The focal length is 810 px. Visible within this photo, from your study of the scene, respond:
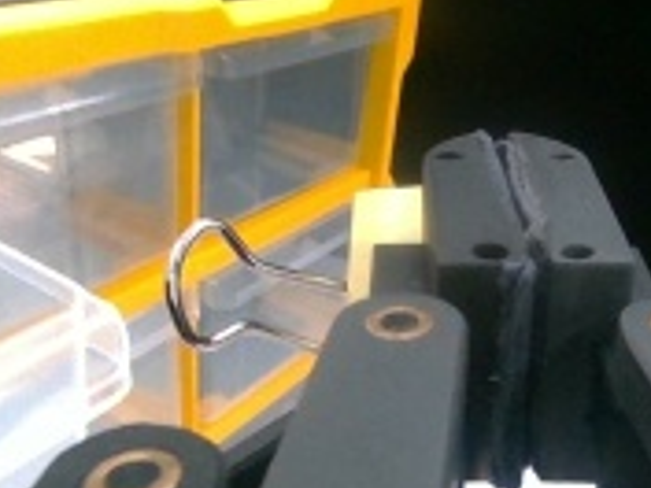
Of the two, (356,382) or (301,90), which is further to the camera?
(301,90)

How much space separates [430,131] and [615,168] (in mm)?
369

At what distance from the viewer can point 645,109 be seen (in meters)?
1.304

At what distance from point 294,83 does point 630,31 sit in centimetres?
109.8

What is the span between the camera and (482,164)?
0.112 m

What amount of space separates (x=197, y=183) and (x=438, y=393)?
25.7 centimetres

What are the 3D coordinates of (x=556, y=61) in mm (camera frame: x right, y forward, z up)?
(404, 1369, 320)

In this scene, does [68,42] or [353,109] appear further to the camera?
[353,109]

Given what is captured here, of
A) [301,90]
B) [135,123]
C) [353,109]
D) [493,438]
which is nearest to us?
[493,438]

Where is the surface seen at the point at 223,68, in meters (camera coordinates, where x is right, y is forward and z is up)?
(-0.034, 0.293, 0.062)

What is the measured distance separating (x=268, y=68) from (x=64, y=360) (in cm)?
18.9

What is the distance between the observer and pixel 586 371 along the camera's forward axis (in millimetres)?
88

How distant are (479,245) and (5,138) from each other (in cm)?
18.8

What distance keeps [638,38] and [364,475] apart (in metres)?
1.366

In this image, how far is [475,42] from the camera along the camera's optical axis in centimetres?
145.0

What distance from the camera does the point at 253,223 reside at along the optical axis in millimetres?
357

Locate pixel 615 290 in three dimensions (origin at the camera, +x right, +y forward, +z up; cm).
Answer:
(3.2, 8.5, -0.5)

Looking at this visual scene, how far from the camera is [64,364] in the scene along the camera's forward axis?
0.144 meters

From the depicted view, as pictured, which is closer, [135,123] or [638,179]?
[135,123]

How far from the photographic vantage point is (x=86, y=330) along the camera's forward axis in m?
0.145

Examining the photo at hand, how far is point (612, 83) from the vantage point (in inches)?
52.15

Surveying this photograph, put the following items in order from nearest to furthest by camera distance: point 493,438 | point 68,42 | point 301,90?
point 493,438
point 68,42
point 301,90

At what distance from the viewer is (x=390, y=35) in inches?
14.75
